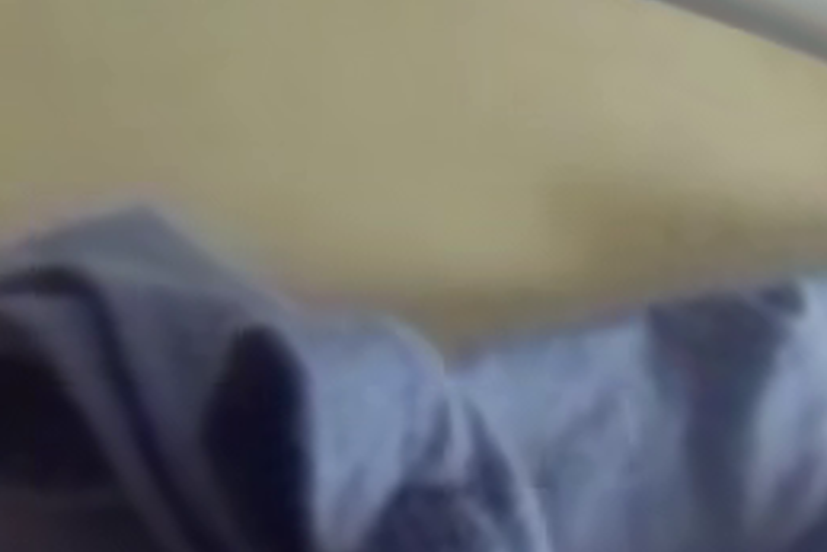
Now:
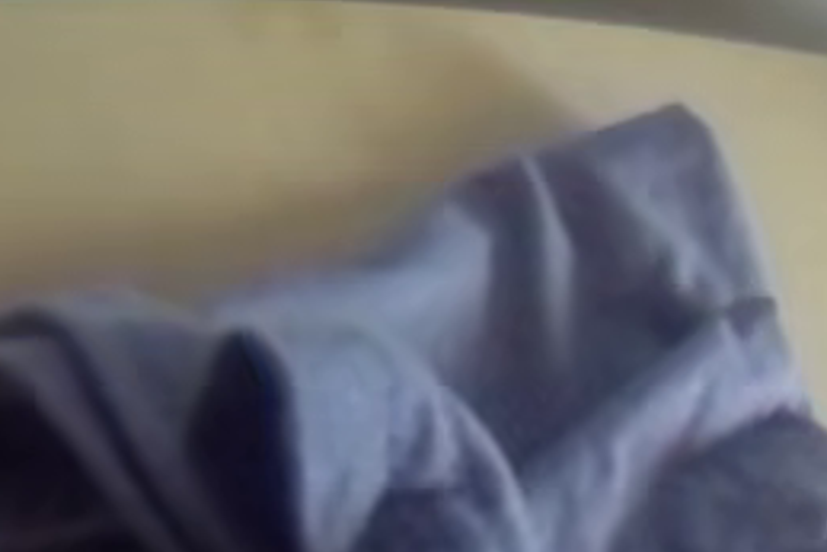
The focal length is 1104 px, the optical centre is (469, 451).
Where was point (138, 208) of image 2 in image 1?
[706, 189]
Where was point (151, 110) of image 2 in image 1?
[710, 112]
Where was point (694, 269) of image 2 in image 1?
out of view
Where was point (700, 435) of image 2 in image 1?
out of view
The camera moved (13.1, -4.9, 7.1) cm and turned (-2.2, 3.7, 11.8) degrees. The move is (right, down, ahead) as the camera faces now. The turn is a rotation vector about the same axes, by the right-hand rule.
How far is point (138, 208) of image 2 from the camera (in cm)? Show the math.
Match in image 1: (706, 189)
Lens distortion: too large to triangulate
Depth ≈ 29.9 cm
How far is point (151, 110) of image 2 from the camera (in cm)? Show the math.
Match in image 1: (710, 112)
Lens distortion: too large to triangulate
Depth ≈ 31.2 cm
